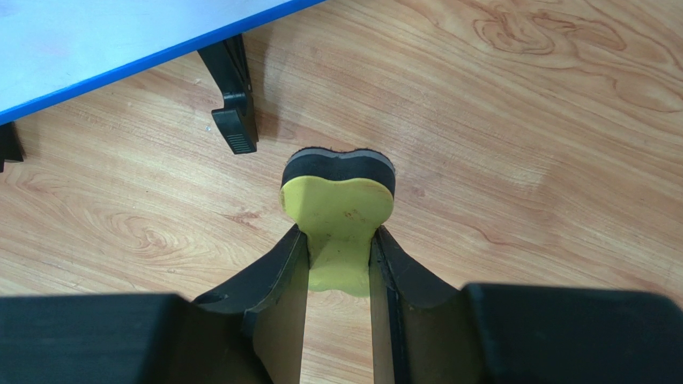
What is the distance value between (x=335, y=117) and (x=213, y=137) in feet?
0.244

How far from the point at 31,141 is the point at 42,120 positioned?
0.016 meters

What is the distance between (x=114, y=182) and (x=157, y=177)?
0.029m

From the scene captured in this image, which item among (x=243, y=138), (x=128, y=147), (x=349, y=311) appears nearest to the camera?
(x=243, y=138)

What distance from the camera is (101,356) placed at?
3.0 centimetres

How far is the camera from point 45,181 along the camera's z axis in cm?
21.6

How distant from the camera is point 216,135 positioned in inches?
8.07

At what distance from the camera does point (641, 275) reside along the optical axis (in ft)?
0.755

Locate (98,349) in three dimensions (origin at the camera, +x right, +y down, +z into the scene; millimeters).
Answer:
(-22, 14, 30)

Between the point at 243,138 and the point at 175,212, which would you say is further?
the point at 175,212

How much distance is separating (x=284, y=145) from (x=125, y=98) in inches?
3.80

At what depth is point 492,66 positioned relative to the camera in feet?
0.624

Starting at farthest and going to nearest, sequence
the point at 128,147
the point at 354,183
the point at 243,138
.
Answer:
the point at 128,147 > the point at 243,138 > the point at 354,183

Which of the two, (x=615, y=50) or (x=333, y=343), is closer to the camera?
(x=615, y=50)

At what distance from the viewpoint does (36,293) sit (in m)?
0.244

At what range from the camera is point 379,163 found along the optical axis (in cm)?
11.4

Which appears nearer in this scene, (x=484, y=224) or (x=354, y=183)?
(x=354, y=183)

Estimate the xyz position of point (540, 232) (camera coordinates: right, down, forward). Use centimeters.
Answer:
(12.7, 2.6, 22.2)

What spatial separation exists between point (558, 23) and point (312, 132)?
144 millimetres

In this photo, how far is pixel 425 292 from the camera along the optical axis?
0.246 ft

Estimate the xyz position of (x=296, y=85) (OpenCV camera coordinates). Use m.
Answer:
(-0.026, -0.060, 0.195)

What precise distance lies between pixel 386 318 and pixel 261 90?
0.161 meters

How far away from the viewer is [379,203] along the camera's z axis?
112 mm
